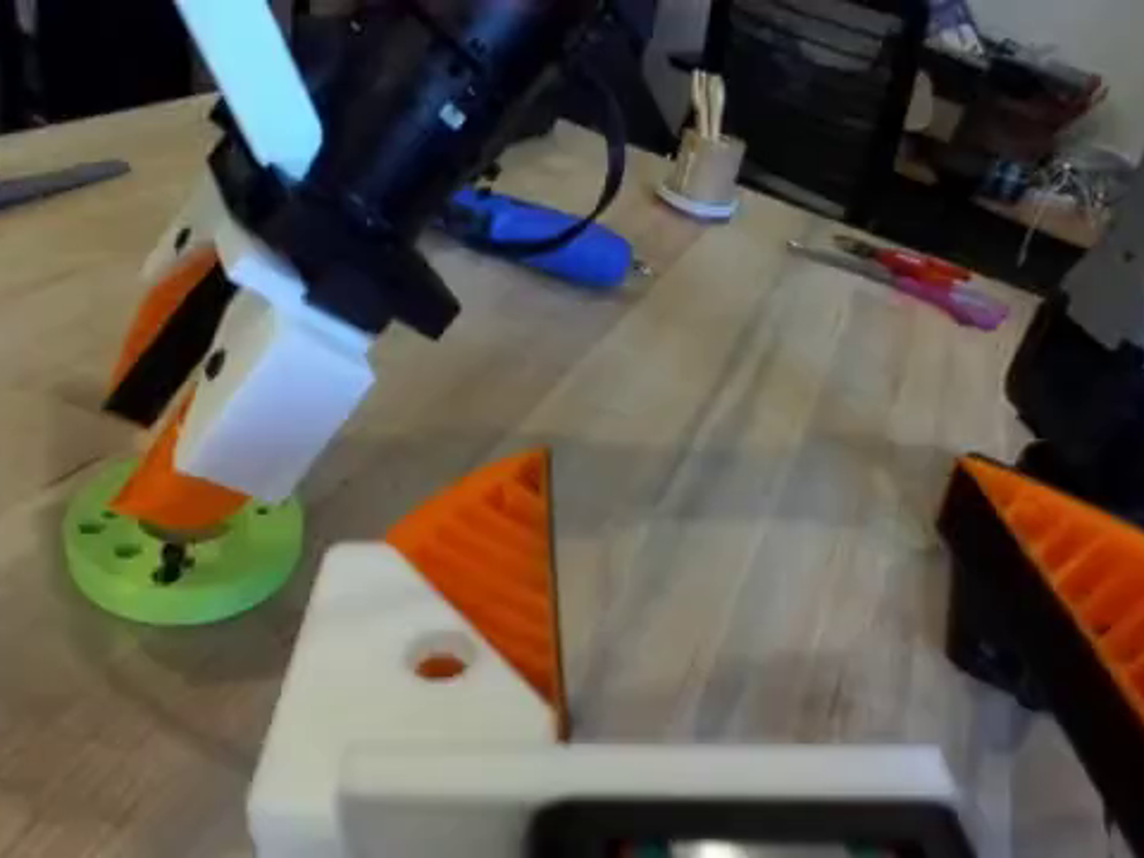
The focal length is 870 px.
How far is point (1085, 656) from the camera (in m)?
0.124
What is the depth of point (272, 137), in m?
0.237
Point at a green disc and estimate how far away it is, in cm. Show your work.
Location: (241, 561)
Opposite edges: (62, 523), (287, 577)
Apparent size = √((287 - 62)² + (577 - 523)²) = 231 px
True size ≈ 8.5 cm
Depth = focal length × true size / apparent size = 870 × 8.5 / 231 = 32.0 cm
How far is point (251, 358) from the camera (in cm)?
23.7
